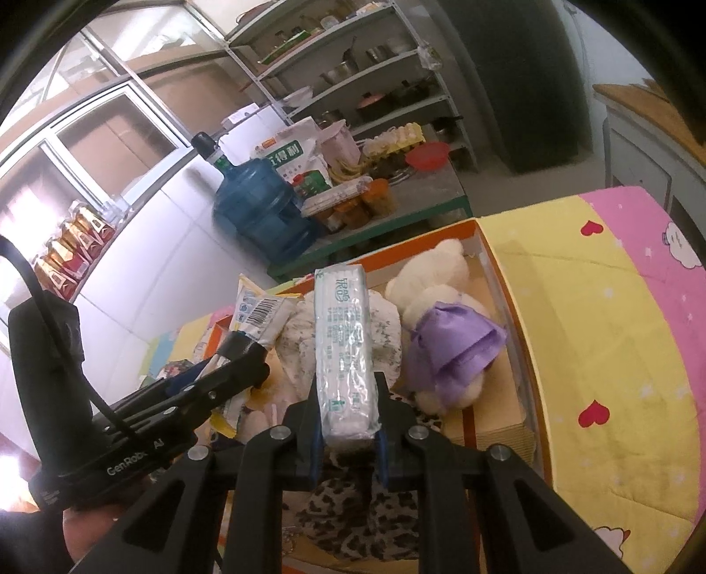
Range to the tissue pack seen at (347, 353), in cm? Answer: Depth: 10.1 centimetres.
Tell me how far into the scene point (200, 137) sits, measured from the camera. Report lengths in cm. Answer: Looks like 67.5 centimetres.
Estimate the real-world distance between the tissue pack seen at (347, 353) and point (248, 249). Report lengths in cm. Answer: Somewhere around 103.0 centimetres.
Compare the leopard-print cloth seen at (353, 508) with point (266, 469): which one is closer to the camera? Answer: The closer one is point (266, 469).
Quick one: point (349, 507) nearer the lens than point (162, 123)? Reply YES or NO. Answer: YES
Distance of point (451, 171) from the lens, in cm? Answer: That's 78.5 centimetres.
